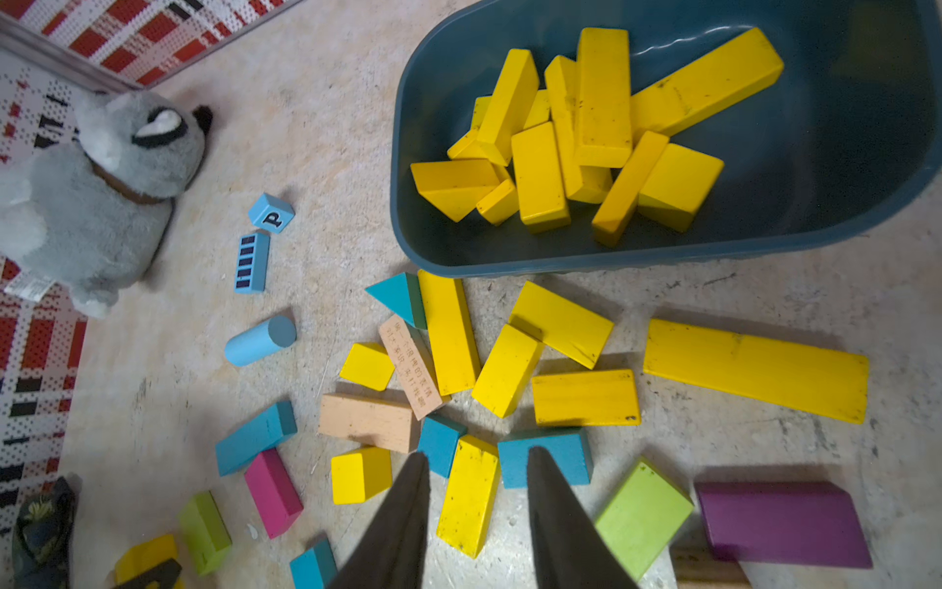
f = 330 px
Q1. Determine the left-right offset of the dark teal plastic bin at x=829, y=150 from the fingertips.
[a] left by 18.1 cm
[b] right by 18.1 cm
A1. [b]

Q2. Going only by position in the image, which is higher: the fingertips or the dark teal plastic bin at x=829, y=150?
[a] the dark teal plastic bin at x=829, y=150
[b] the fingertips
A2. [a]

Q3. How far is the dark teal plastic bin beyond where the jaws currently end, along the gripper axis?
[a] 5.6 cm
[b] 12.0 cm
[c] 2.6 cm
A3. [b]

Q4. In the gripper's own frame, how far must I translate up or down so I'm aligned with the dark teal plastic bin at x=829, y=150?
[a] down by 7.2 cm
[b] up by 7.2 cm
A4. [b]

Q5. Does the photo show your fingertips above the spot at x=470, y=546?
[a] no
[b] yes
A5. [b]

